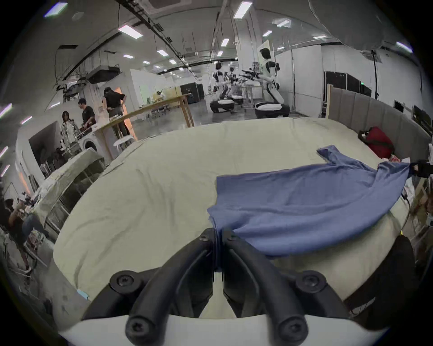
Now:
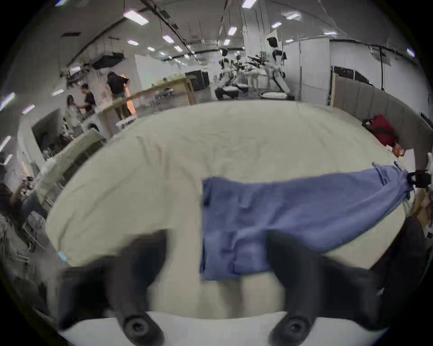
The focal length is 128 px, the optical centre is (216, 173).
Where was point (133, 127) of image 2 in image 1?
[131, 153]
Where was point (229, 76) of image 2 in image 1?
[223, 88]
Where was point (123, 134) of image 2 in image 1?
[122, 160]
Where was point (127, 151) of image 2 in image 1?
[128, 186]
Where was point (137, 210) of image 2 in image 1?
[149, 257]
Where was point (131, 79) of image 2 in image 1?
[127, 94]
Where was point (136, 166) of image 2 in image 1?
[139, 207]
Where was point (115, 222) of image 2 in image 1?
[130, 266]
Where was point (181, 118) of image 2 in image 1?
[178, 146]
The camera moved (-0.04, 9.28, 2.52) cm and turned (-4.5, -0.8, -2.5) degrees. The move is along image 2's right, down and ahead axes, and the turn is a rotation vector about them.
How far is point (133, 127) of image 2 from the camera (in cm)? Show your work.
Same point in image 1: (131, 153)
Lens distortion: too large to triangulate
Depth by eye ≈ 79.1 cm
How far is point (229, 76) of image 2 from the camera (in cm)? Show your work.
Same point in image 1: (223, 88)
Lens distortion: too large to triangulate
Depth by eye ≈ 298.6 cm
